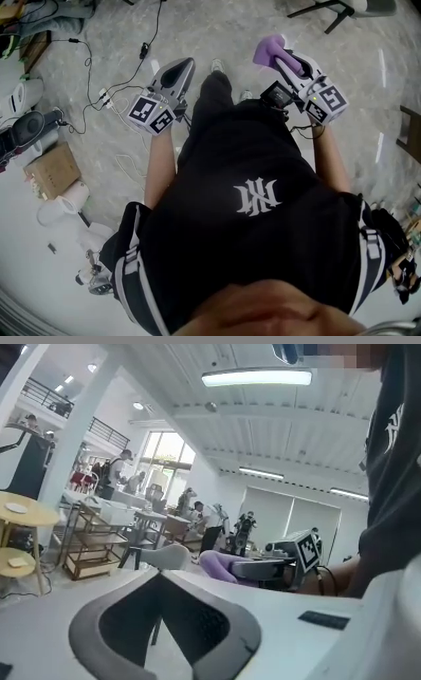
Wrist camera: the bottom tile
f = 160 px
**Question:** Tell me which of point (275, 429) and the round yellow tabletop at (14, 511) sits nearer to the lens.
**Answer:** It looks like the round yellow tabletop at (14, 511) is nearer.

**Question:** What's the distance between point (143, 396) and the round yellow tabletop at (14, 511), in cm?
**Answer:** Around 244.3 cm, point to point.

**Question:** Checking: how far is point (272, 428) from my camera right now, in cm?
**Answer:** Somewhere near 262.8 cm.

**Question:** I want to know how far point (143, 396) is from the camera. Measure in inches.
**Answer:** It's roughly 78.1 in from the lens.

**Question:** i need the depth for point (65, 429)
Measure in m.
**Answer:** The depth is 1.108 m.

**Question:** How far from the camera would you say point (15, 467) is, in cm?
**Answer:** The camera is 84.8 cm from point (15, 467).

